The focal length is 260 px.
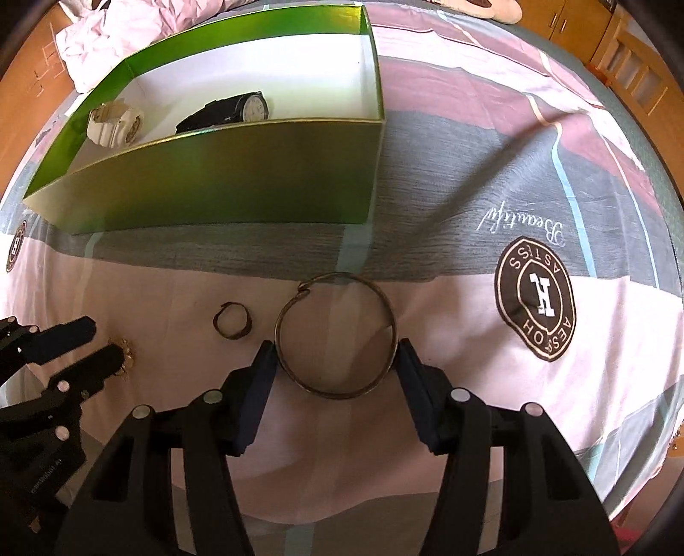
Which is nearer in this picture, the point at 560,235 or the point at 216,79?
the point at 560,235

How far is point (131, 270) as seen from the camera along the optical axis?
0.14m

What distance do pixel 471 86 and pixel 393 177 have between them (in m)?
0.19

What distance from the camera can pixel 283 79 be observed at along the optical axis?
0.638 ft

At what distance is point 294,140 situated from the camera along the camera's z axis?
0.09m

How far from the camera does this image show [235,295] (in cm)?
13.3

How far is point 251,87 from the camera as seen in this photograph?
0.631ft

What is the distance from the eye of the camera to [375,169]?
0.10 metres

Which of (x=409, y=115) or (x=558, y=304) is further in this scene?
(x=409, y=115)

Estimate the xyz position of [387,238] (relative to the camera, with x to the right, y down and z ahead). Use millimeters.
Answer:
(28, -22, 142)

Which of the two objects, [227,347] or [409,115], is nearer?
[227,347]

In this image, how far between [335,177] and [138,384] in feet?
0.52

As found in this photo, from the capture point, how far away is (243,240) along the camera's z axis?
14.2 centimetres

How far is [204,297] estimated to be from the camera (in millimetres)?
132

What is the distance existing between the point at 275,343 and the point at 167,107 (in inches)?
10.59

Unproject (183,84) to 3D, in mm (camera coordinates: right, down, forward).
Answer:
(-176, -222, 201)

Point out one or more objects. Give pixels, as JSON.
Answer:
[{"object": "bangle", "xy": [338, 389]}, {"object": "black watch", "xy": [229, 111]}]

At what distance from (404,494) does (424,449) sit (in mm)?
29
